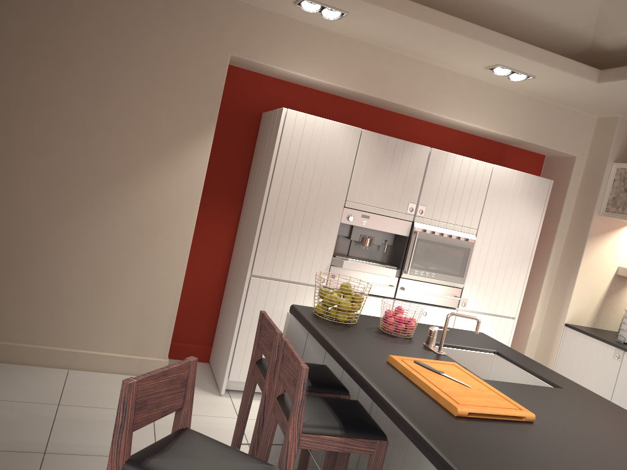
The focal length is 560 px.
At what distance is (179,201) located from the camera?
4.30 metres

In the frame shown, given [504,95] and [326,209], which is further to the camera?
[504,95]

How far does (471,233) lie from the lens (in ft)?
15.7

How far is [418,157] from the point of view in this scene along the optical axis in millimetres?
4526

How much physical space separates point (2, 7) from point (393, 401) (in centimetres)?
363

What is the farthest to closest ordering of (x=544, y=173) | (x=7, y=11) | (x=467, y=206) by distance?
1. (x=544, y=173)
2. (x=467, y=206)
3. (x=7, y=11)

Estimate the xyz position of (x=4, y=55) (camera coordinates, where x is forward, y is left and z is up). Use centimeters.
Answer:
(379, 211, 123)

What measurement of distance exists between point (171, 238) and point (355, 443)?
2.47 m

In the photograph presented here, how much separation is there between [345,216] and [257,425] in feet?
6.75

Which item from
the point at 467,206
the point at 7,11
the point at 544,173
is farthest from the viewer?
the point at 544,173

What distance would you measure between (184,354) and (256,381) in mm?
2022

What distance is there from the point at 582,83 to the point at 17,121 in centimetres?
425

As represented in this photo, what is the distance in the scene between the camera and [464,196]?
471cm

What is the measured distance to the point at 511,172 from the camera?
15.8ft

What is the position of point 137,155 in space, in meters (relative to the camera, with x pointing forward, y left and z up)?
(4.15, 1.31, 0.59)

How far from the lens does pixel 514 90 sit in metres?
5.05

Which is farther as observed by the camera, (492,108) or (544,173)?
(544,173)

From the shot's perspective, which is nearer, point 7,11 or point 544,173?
point 7,11

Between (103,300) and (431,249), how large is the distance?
2653 millimetres

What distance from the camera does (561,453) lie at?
196 centimetres

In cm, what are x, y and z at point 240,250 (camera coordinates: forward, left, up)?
(463, 61, -13)

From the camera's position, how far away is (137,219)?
422cm

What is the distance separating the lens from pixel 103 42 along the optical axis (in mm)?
3965
